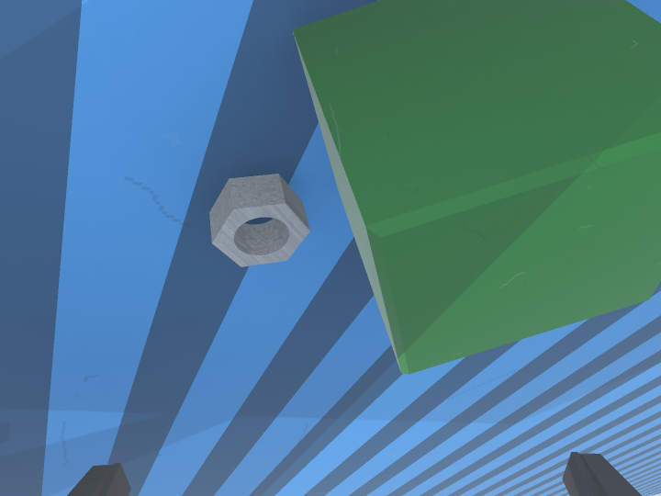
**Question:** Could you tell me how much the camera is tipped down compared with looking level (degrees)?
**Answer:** 39

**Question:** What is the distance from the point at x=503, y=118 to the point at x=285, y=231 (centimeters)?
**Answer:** 5.3

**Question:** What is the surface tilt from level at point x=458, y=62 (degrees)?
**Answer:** 90

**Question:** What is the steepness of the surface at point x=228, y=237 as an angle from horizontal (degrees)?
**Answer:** 0

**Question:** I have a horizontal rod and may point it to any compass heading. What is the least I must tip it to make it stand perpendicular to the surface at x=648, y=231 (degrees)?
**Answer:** 90

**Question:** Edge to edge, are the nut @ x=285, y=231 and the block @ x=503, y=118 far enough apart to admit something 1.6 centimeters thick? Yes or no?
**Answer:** no

